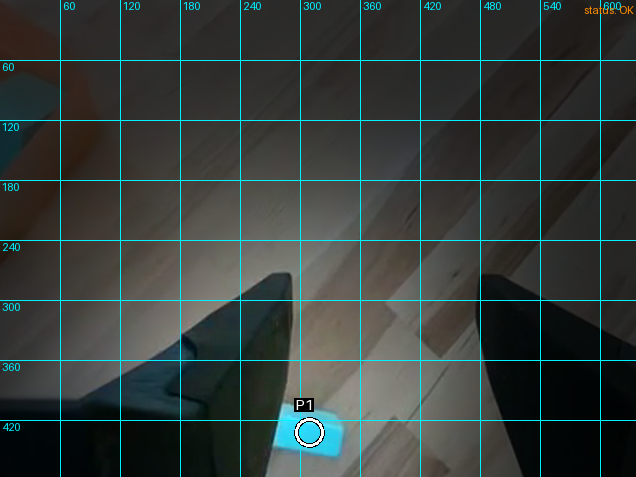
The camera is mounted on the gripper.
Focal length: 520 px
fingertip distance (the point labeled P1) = 0.162 m.
